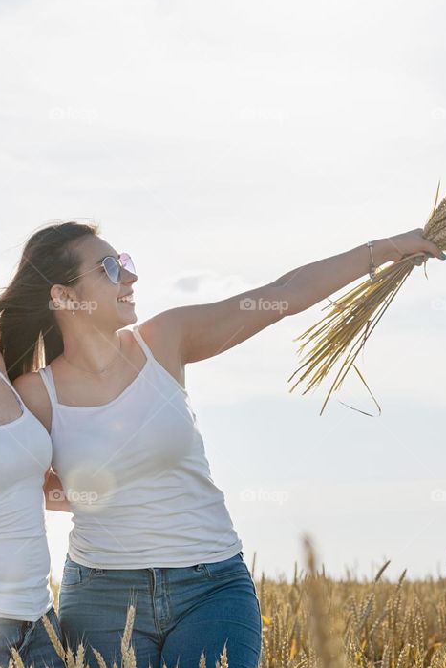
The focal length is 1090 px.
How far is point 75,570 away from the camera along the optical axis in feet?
11.7

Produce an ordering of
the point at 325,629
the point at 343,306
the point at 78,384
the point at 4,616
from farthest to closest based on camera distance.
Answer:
the point at 343,306
the point at 78,384
the point at 4,616
the point at 325,629

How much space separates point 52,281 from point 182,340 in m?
0.54

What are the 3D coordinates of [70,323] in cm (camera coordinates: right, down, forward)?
(-54, -4, 384)

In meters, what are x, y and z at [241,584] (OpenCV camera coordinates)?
(0.06, 0.78, 3.47)

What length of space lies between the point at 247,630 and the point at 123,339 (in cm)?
108

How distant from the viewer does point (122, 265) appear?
3.88 metres

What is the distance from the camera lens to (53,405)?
11.8 ft

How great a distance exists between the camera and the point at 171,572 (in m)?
3.43

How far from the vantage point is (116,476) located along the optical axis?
3.50 m

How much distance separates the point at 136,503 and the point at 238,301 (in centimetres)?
79

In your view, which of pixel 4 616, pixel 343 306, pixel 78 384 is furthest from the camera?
pixel 343 306

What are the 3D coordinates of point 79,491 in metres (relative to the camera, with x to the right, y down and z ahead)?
(-0.46, 0.51, 3.55)

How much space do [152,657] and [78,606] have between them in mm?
296

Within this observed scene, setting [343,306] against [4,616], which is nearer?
[4,616]

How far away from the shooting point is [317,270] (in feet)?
12.8

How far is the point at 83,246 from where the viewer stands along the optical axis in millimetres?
3935

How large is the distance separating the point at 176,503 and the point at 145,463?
0.52 feet

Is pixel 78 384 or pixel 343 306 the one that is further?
pixel 343 306

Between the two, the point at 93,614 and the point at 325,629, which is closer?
the point at 325,629

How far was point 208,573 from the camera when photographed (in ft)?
11.3

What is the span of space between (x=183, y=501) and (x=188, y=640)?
45 cm

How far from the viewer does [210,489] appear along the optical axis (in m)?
3.61
